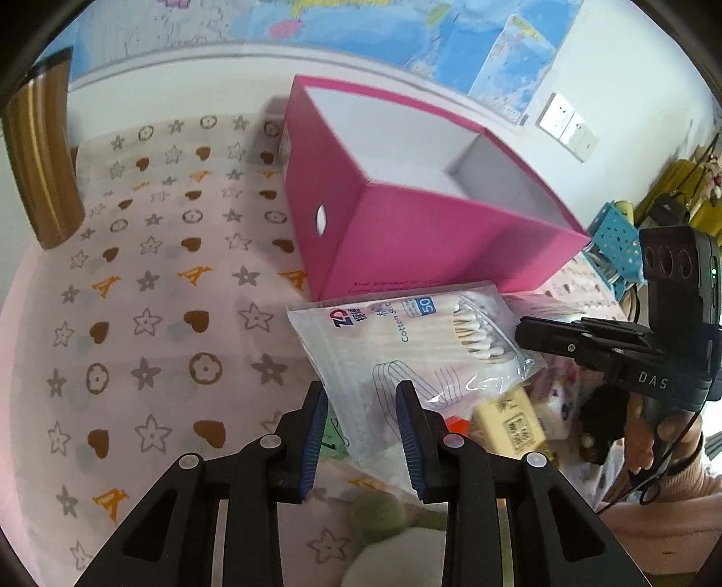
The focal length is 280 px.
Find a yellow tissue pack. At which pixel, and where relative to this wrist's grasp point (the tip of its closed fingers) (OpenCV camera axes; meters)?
(509, 420), offset (0.100, 0.035, 0.029)

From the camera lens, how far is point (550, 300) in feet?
0.833

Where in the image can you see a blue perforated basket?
(618, 248)

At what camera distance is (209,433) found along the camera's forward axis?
124mm

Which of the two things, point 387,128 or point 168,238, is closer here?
point 168,238

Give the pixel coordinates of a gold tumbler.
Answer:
(36, 162)

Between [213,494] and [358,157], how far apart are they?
15.08 inches

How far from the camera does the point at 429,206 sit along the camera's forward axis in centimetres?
13.0

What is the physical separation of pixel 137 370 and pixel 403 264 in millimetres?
179

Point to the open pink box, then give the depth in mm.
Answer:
(433,235), 152 mm

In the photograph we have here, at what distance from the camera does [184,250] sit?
0.184m

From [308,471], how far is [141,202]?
11.46 inches

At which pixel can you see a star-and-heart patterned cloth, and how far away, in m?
[148,317], 0.145 m

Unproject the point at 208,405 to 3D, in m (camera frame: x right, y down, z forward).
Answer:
(-0.085, 0.049, 0.132)

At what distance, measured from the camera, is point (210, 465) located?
66mm

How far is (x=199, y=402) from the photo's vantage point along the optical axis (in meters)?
0.131

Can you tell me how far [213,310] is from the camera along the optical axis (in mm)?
165

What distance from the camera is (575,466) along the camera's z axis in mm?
176

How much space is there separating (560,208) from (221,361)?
0.378 meters

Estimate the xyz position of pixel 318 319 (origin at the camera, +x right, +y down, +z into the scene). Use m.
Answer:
(-0.023, 0.001, 0.145)

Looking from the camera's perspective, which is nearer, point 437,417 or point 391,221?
point 437,417

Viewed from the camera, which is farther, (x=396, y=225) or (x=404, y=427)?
(x=396, y=225)
